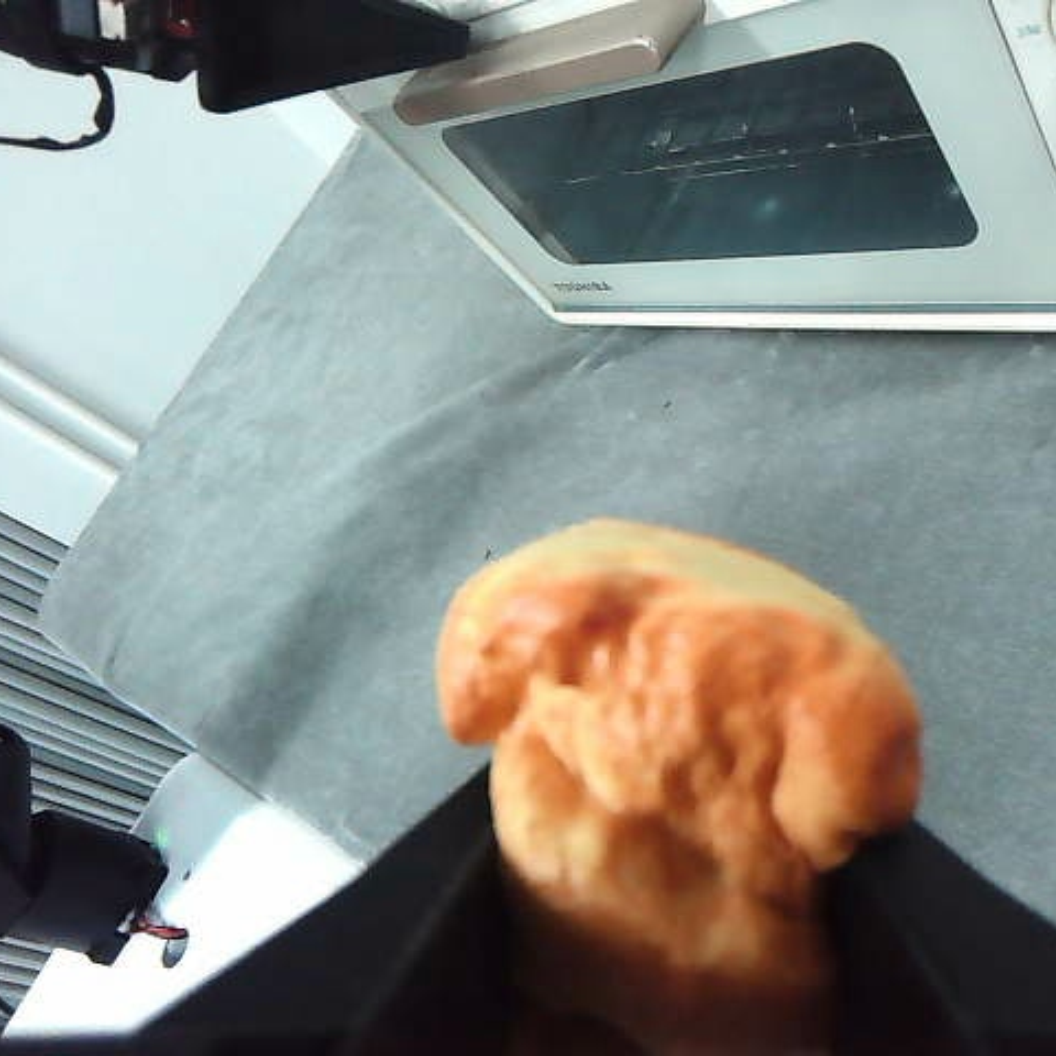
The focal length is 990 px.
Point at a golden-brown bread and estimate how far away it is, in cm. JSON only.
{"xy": [702, 727], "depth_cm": 8.3}
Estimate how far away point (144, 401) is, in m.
1.498
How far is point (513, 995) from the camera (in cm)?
9.7
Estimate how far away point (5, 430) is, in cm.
138.5
